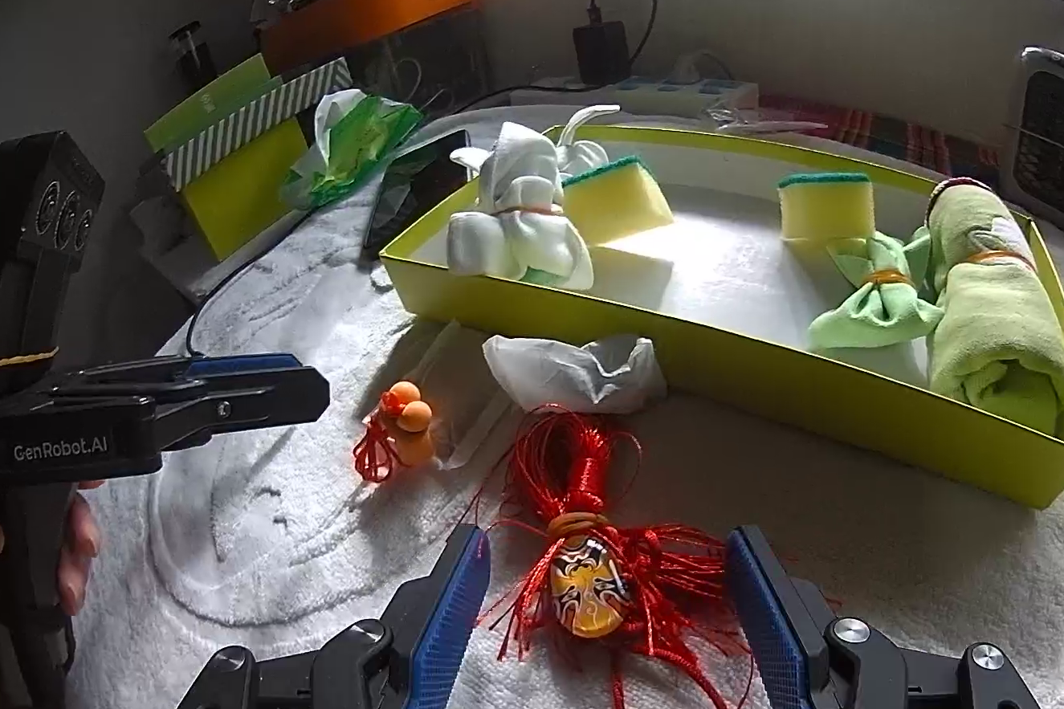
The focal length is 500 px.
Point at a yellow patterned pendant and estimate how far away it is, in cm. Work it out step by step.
Position in the image: (590, 597)
Endpoints: (553, 595), (620, 578)
Apparent size = √((620 - 553)² + (595 - 578)²) = 69 px
True size ≈ 1.7 cm
Distance = focal length · true size / apparent size = 500 · 1.7 / 69 = 12.3 cm
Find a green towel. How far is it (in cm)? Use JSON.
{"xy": [996, 351], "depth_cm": 10.9}
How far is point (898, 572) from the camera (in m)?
0.116
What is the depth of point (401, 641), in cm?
7.4
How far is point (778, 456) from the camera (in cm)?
14.6
